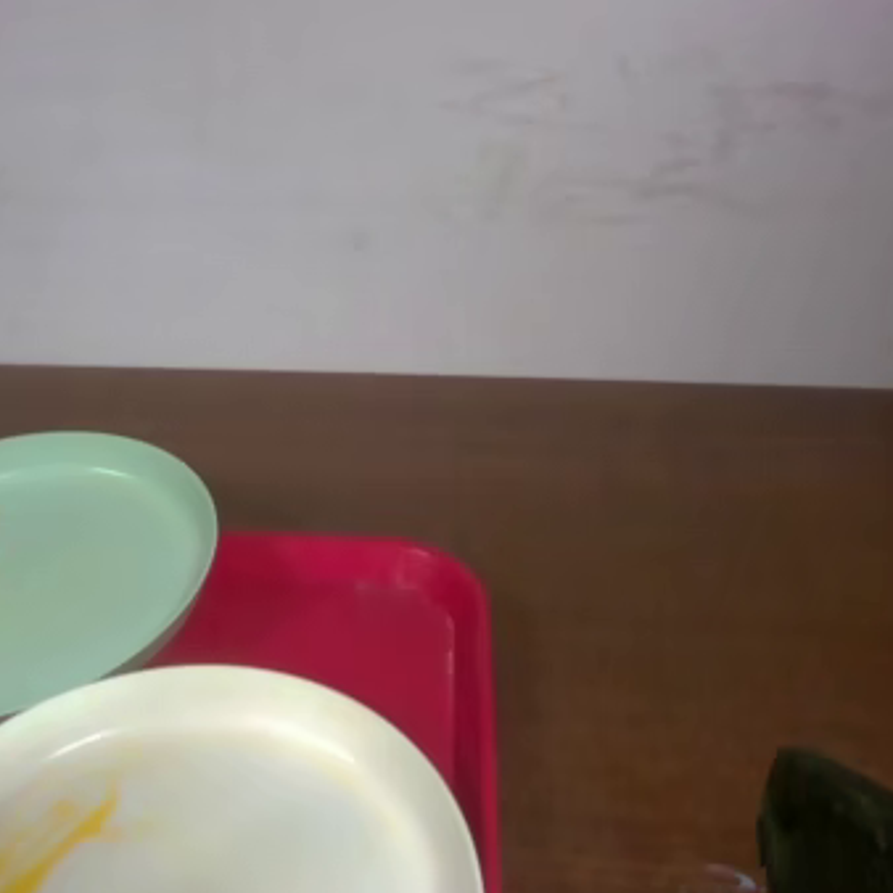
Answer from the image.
The red tray at (x=357, y=614), compared to the white plate at (x=199, y=807), appears on the right side in the image.
The white plate at (x=199, y=807) is the target; the vertical direction the red tray at (x=357, y=614) needs to travel in the image is down.
